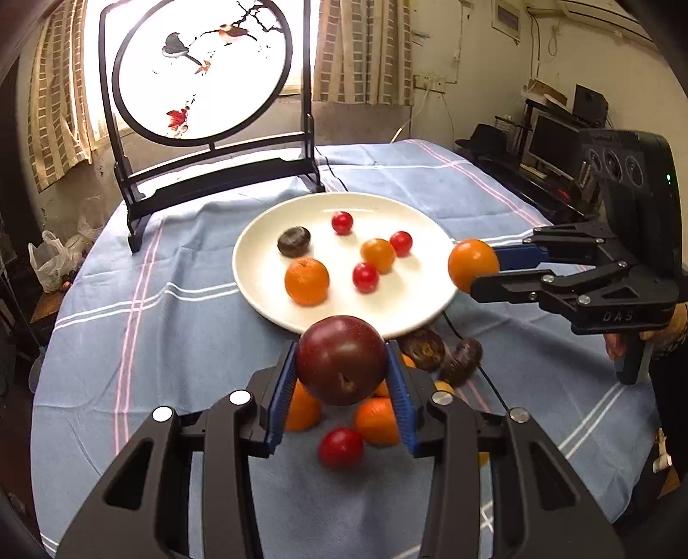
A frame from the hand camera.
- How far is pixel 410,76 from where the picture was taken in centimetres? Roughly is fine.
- 81 centimeters
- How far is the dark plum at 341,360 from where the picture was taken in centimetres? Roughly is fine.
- 10 centimeters
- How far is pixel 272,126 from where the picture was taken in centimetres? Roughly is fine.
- 96 centimeters
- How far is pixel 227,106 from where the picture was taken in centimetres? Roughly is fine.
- 33 centimeters
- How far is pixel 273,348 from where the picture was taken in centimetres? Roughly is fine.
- 23 centimeters
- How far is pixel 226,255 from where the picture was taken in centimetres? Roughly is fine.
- 33 centimeters
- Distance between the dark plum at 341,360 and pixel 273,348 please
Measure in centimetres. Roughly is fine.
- 15 centimeters
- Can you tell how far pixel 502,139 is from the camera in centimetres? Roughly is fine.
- 100 centimeters
